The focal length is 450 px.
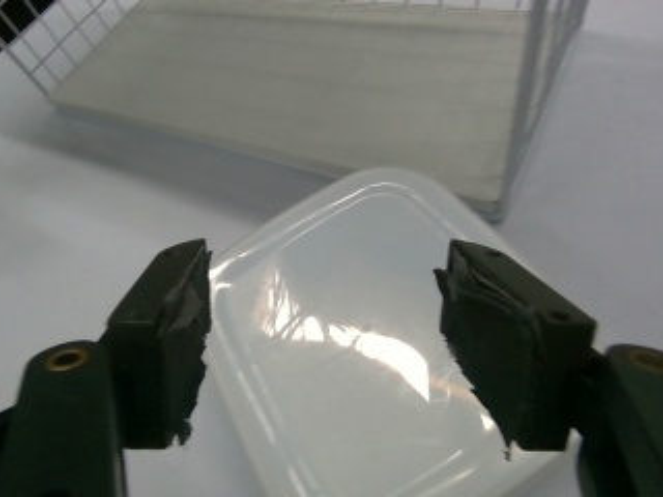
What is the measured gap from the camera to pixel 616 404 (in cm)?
6.5

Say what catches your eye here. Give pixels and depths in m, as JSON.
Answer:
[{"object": "pale board", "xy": [318, 71], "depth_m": 0.316}]

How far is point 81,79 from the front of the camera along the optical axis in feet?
1.26

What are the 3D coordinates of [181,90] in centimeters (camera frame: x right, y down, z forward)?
(-11.7, -12.4, 34.1)

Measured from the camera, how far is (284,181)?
11.39 inches

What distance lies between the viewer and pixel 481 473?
0.13 m

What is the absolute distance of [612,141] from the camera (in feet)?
0.83

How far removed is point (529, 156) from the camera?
0.26m

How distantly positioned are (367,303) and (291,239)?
44 millimetres

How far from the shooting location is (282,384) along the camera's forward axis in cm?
15.2

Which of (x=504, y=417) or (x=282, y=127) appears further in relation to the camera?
(x=282, y=127)

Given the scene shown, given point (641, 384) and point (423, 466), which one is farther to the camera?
point (423, 466)

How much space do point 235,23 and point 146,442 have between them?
0.38 m

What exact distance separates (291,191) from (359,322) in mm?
144

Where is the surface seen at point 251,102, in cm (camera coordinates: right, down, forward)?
(-5.7, -10.3, 31.5)

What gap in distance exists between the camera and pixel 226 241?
27.4cm

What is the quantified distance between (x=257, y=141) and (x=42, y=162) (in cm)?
20.5

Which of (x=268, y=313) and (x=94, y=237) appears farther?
(x=94, y=237)
